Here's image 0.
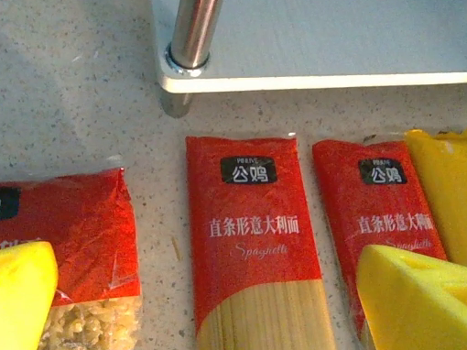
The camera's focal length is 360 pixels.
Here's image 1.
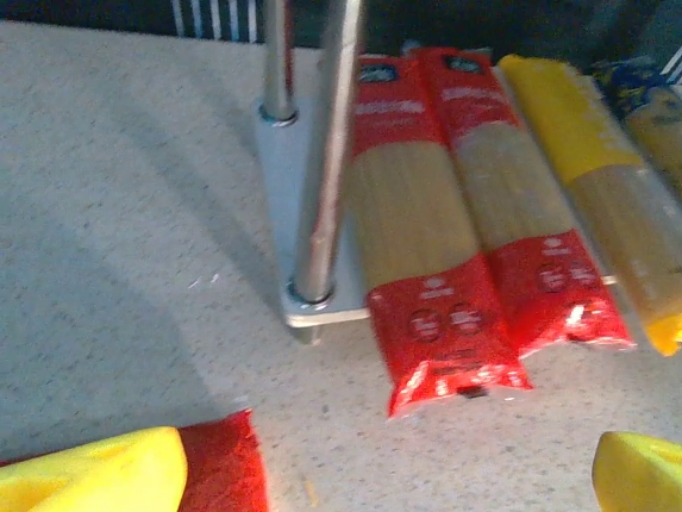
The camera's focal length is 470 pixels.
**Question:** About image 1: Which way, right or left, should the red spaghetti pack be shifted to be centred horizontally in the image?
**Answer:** left

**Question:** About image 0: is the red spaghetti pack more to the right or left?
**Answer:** right

